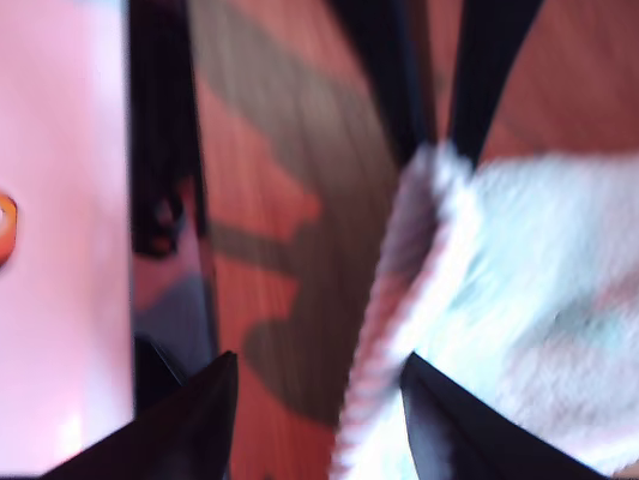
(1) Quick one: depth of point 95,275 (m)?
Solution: 0.224 metres from the camera.
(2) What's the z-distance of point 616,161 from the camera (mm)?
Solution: It's 319 millimetres away.
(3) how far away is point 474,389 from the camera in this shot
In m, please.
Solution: Close to 0.226 metres.
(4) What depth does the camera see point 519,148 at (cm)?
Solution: Maybe 31.1 centimetres.
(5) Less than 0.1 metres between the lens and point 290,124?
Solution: No.
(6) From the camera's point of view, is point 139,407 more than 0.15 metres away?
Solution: Yes.
